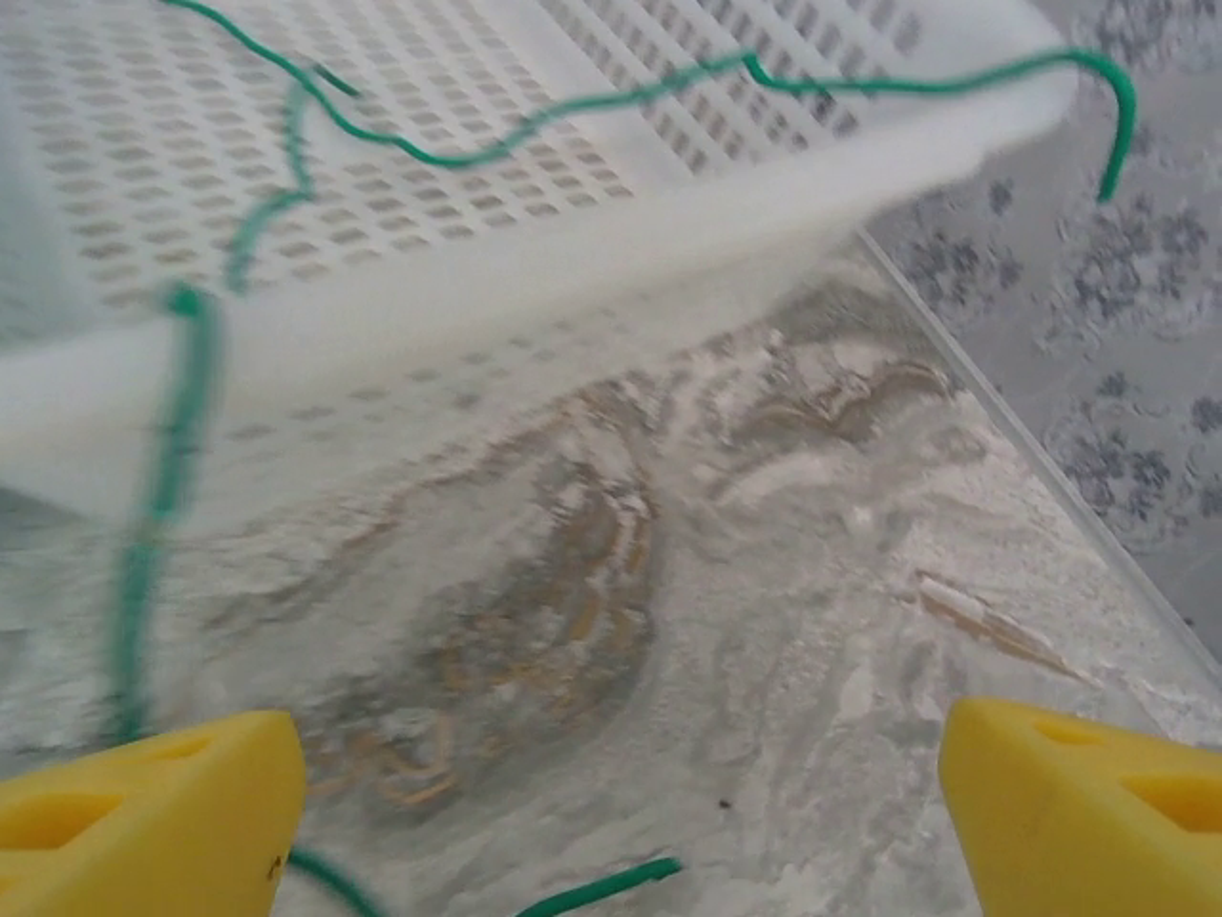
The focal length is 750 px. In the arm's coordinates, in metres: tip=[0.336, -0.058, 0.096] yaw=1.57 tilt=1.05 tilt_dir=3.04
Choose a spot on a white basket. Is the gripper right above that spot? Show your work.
White basket: at (426, 304)
Where the gripper would land: (554, 835)
Offset right in the picture ~ -0.029 m
Offset up in the picture ~ 0.047 m
Picture right, in the arm's axes = (cos(yaw), sin(yaw)) = (cos(1.57), sin(1.57)) = (0.001, 1.000)
Picture up, in the arm's axes = (-sin(yaw), cos(yaw)) = (-1.000, 0.001)
Move = offset right * picture right + offset up * picture up = -0.029 * (0.001, 1.000) + 0.047 * (-1.000, 0.001) = (-0.047, -0.029) m
Goal = tip + move = (0.336, -0.058) + (-0.047, -0.029) = (0.289, -0.087) m
Distance to move = sqrt((-0.047)**2 + (-0.029)**2) = 0.055 m
Lined up (within 0.02 m)? 0.055 >= 0.02, so no
